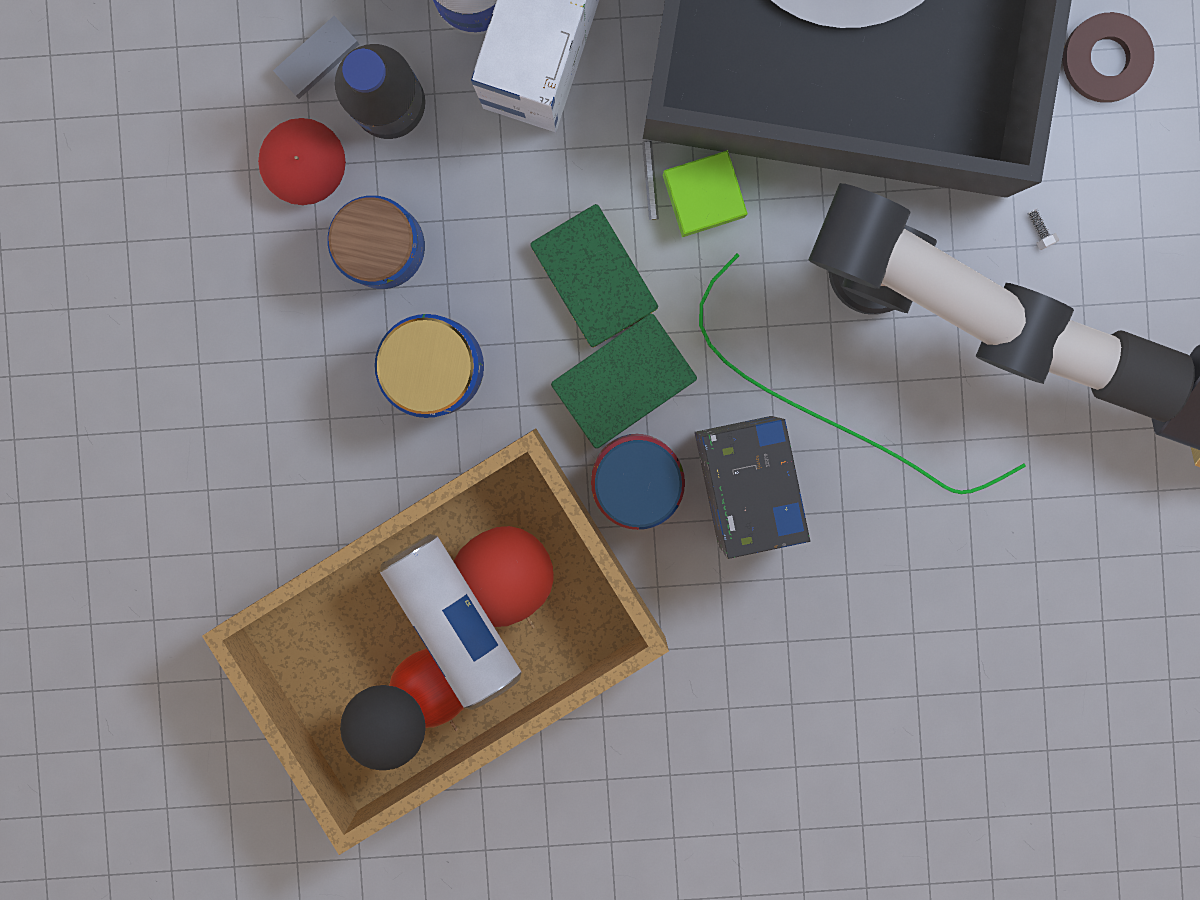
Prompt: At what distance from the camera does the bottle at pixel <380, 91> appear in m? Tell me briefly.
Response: 2.0 meters, roughly.

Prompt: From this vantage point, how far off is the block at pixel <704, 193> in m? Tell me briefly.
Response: Estimated at 2.1 meters.

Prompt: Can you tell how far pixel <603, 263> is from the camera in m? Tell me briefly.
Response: Looks like 2.1 meters.

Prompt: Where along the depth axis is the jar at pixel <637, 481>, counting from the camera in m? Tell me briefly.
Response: 2.1 meters.

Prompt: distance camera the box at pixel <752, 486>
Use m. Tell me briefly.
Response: Around 2.0 meters.

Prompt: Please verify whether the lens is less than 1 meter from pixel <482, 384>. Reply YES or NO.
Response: NO.

